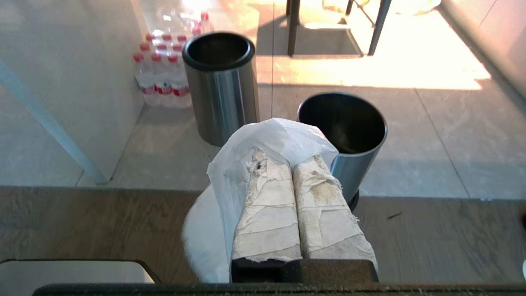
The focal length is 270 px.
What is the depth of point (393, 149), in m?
0.962
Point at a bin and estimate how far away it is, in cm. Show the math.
Position in the image: (218, 52)
Opposite edges: (191, 94), (256, 81)
Size in the image = sqrt((256 - 191)^2 + (94 - 81)^2) = 66 px
Actual size: about 20.6 cm
Distance = focal length * actual size / size in the image = 270 * 20.6 / 66 = 84.3 cm
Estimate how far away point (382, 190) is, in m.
0.856
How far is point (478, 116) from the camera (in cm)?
107.8
